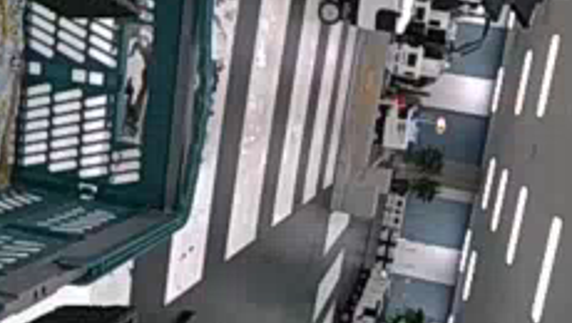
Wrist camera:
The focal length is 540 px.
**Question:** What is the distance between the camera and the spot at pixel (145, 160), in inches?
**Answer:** 16.1 in.

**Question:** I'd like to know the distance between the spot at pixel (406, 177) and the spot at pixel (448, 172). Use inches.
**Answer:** 45.0 in.

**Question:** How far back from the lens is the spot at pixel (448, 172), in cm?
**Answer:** 1424.9 cm.

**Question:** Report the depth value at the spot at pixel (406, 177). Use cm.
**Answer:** 1445.9 cm.

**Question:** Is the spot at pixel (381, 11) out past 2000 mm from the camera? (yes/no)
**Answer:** Yes.

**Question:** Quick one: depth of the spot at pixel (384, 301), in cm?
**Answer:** 1234.7 cm.

